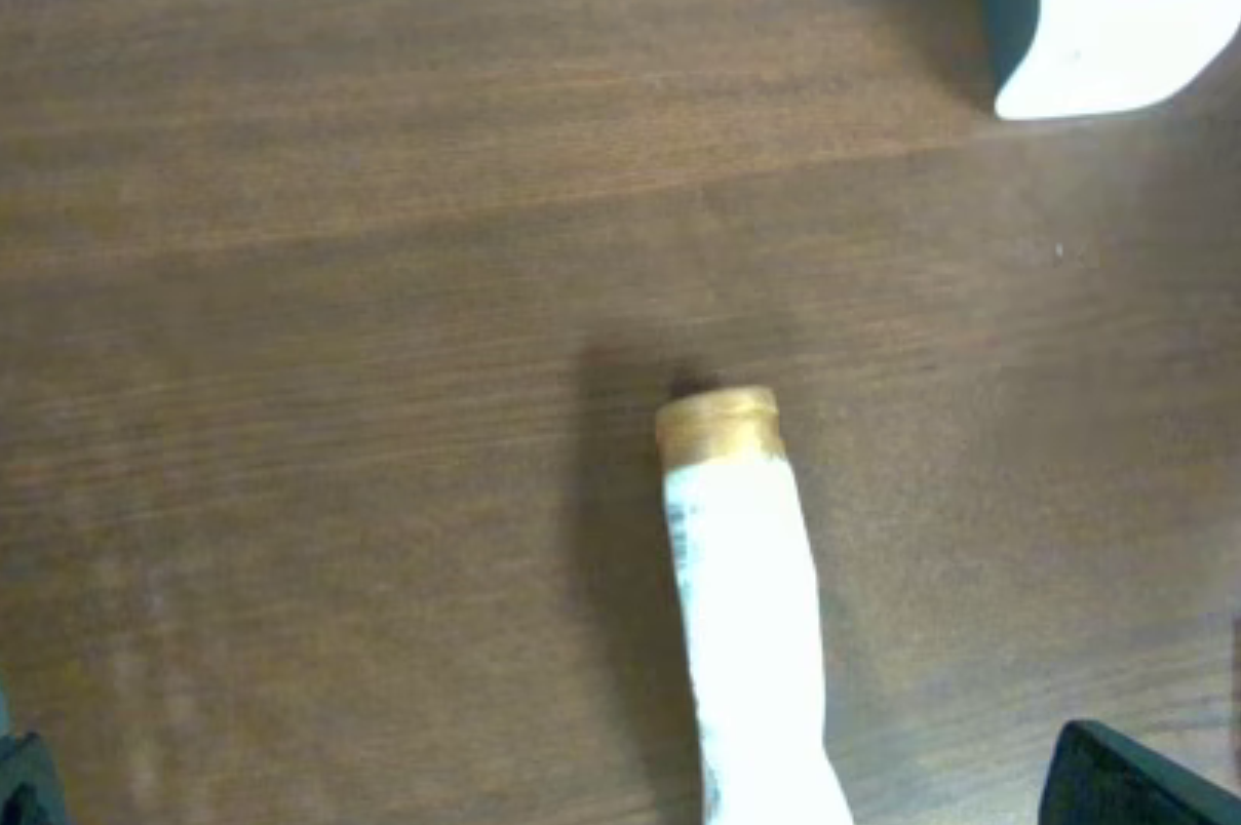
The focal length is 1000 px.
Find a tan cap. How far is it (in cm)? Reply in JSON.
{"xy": [712, 426], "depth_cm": 38.3}
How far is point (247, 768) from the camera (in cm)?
39.0
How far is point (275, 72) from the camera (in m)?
0.434
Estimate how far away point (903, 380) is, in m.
0.433
